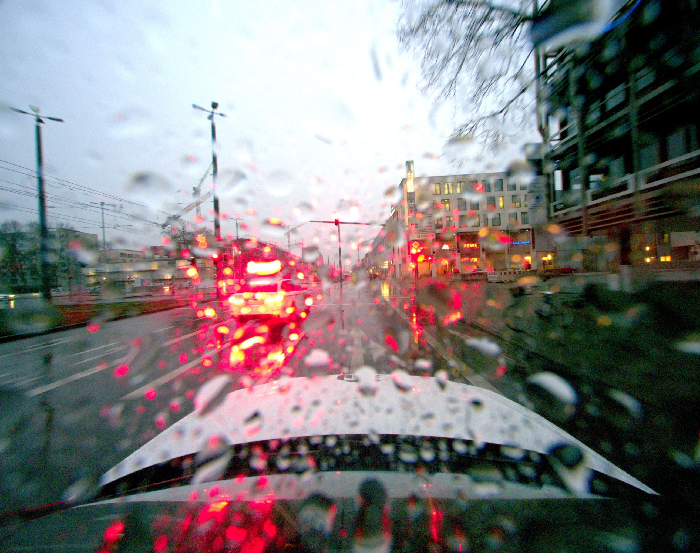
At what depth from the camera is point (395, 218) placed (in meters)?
20.4

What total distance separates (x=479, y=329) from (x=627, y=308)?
423 cm

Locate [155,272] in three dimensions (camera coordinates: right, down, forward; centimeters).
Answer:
(-5904, -63, 7771)

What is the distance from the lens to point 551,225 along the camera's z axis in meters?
16.4

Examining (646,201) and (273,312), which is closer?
(273,312)

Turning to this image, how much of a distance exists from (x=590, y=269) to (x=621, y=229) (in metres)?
46.1

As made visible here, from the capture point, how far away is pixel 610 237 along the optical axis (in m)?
14.2

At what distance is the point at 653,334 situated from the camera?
522cm

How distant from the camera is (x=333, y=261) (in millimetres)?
49649

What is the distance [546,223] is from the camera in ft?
53.9

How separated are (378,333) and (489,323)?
59.6m

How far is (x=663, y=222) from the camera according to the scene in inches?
513

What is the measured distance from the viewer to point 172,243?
18.7 metres

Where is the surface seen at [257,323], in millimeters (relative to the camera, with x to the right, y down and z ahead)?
(-2878, 1414, 7768)

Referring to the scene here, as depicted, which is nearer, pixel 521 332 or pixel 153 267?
pixel 521 332

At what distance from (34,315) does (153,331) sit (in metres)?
10.1

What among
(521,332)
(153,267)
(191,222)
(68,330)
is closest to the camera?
(521,332)

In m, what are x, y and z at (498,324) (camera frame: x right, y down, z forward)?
(3.81, 1.29, 6.92)

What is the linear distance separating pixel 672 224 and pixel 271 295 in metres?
20.8

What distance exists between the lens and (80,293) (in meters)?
20.0

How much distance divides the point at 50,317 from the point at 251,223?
12447 millimetres

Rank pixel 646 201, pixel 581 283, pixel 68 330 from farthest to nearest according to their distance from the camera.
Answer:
pixel 581 283
pixel 646 201
pixel 68 330

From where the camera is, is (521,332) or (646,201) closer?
(521,332)
